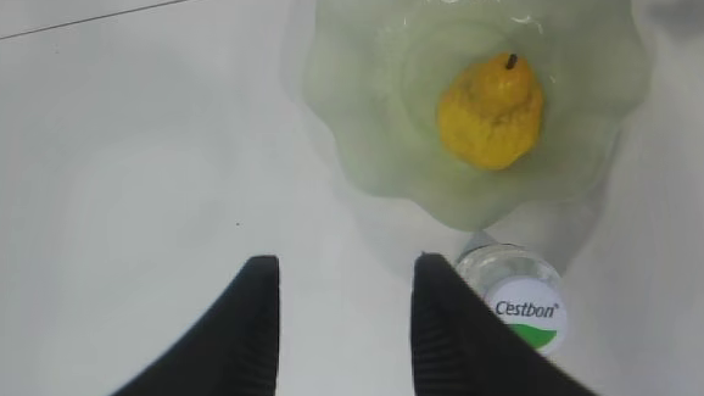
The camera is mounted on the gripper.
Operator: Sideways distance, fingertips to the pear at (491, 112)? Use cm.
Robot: 9 cm to the right
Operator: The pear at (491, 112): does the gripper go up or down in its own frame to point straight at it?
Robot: down
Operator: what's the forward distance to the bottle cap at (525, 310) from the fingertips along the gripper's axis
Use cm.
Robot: roughly 10 cm
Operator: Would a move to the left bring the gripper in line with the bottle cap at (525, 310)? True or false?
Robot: false
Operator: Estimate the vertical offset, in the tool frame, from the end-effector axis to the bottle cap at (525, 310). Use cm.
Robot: 7 cm down
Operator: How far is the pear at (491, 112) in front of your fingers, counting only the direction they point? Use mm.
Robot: roughly 245 mm
